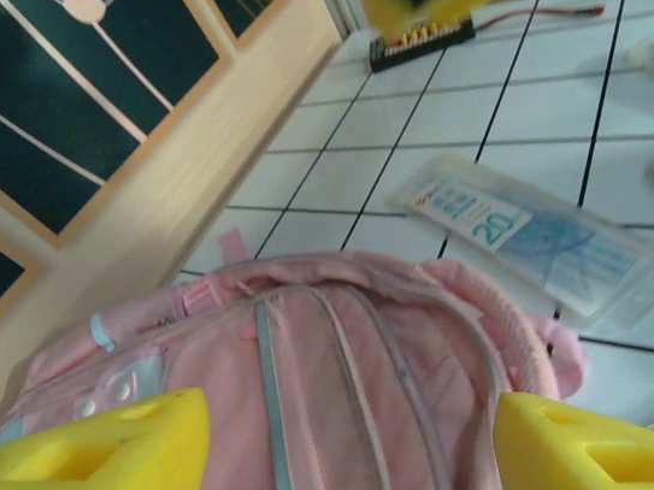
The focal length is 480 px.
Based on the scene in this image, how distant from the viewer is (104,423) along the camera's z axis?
77 mm

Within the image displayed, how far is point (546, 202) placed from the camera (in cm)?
38.6

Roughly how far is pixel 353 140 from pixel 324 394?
0.36 m

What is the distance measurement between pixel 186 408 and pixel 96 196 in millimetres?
489

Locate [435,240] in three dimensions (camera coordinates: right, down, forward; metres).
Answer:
(0.096, -0.004, 0.417)

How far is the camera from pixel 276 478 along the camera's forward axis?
267mm

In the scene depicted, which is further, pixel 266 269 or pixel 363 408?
pixel 266 269

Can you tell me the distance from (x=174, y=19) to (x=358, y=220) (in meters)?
0.34

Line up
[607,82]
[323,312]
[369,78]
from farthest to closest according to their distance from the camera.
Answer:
1. [369,78]
2. [607,82]
3. [323,312]

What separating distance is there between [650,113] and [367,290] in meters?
0.30

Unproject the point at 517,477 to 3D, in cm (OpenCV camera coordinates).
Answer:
(3.4, 4.1, 8.3)

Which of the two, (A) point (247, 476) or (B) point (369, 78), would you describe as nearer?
(A) point (247, 476)

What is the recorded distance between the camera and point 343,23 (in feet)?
2.68

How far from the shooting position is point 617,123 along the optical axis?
1.355 feet

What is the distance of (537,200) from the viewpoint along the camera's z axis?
1.279ft

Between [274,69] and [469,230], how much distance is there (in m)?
0.45

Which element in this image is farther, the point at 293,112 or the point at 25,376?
the point at 293,112

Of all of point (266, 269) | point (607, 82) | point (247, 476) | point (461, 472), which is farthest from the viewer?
point (607, 82)

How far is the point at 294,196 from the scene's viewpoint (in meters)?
0.55

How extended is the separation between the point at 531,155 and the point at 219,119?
39.6cm

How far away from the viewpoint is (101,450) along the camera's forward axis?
0.07 meters

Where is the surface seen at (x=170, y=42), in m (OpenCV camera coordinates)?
(-0.187, -0.242, 0.572)

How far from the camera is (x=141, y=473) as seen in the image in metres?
0.07
